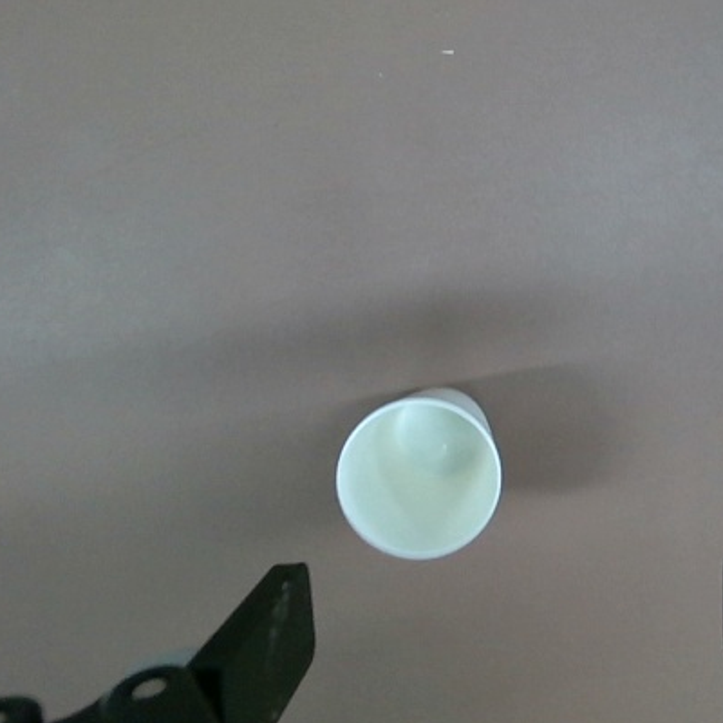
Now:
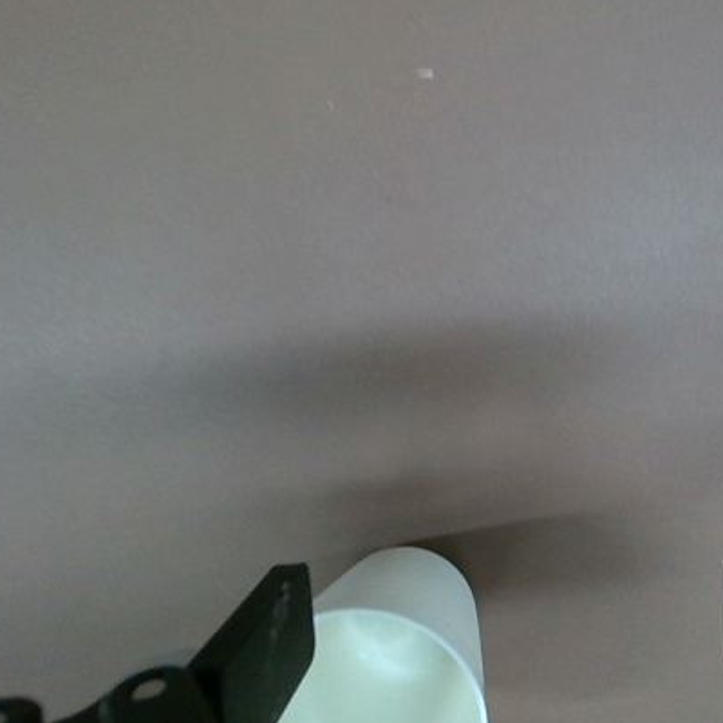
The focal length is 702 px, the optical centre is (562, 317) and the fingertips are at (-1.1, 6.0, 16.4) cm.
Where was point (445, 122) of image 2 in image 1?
[462, 87]
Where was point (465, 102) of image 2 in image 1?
[476, 72]
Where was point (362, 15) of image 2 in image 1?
[401, 8]
